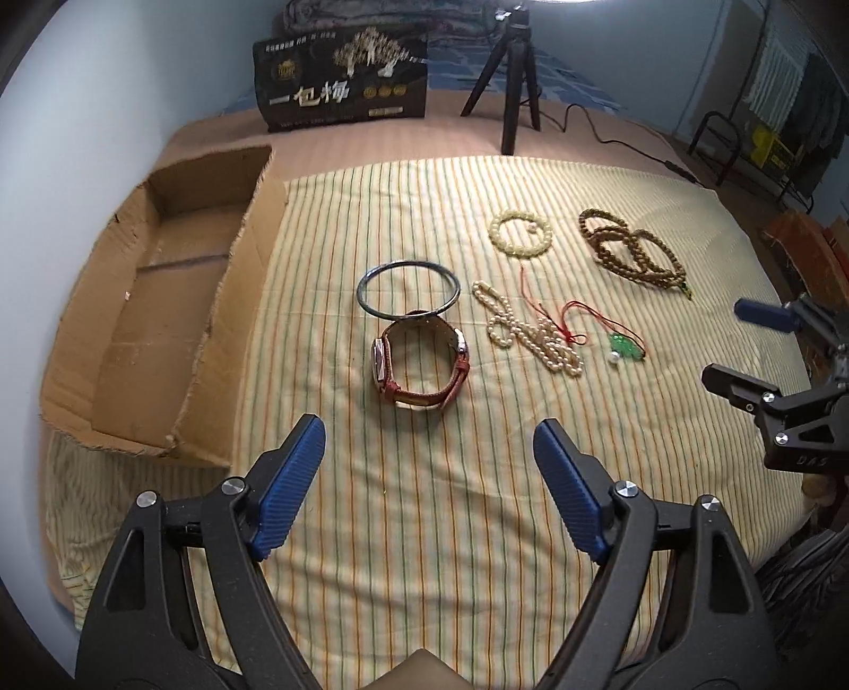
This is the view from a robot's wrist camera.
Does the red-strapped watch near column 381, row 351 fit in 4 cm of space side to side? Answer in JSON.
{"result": false}

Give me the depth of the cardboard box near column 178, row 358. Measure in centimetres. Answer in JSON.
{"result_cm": 18.9}

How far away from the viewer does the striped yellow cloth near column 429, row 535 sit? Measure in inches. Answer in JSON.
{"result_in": 6.1}

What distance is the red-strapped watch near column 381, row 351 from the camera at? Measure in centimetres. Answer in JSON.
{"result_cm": 18.4}

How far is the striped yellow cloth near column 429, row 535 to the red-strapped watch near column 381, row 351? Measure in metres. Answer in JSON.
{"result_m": 0.108}

